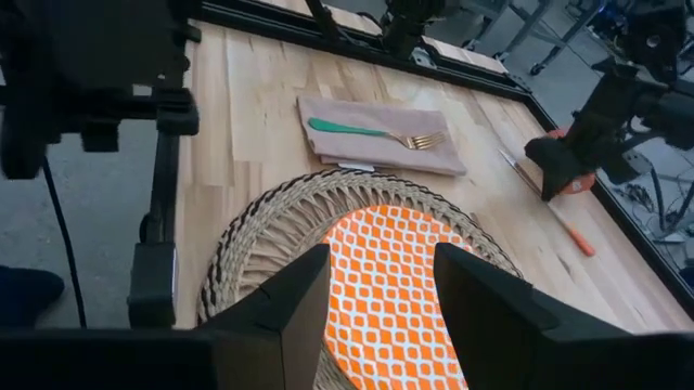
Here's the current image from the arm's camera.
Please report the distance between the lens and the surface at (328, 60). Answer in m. 0.584m.
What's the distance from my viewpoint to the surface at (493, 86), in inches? 30.1in.
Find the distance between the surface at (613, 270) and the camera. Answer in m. 0.536m.
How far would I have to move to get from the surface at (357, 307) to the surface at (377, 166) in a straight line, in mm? 206mm.
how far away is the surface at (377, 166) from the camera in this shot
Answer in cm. 46.0cm.
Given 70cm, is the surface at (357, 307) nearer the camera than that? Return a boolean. True
